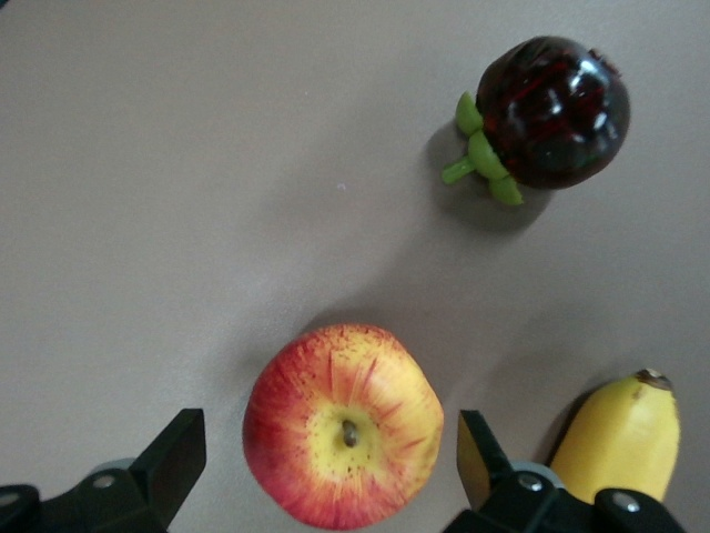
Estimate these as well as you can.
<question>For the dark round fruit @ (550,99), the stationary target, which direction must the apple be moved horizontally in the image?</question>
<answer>Right.</answer>
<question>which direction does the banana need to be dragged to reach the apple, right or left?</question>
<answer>Left.</answer>
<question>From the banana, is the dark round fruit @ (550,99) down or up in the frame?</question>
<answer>Up.</answer>
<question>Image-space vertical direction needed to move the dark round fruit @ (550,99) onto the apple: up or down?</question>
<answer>Down.</answer>
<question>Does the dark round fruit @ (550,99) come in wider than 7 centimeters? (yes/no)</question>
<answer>No.</answer>
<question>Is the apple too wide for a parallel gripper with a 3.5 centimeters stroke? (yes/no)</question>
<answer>Yes.</answer>
